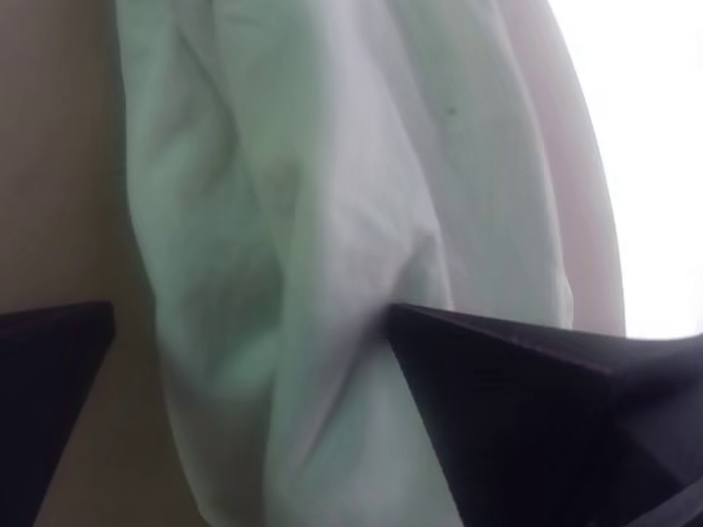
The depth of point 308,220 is 9.7 centimetres.
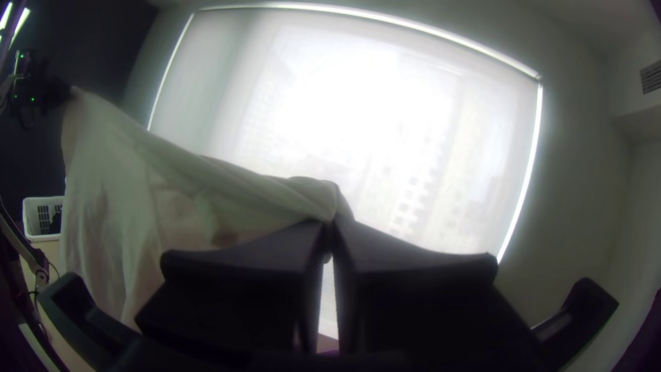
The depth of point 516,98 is 56.4 centimetres.
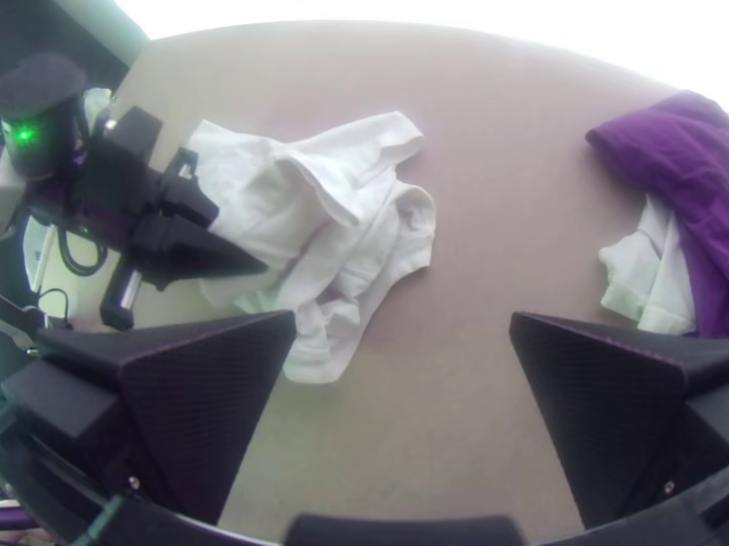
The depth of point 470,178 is 31.5 centimetres.
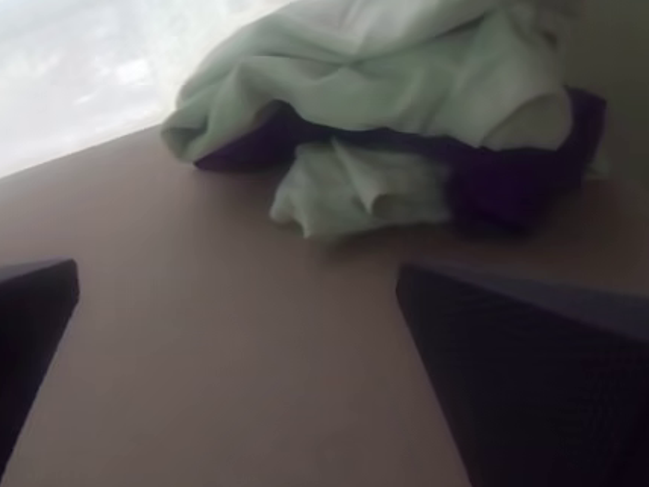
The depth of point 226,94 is 32.1 centimetres.
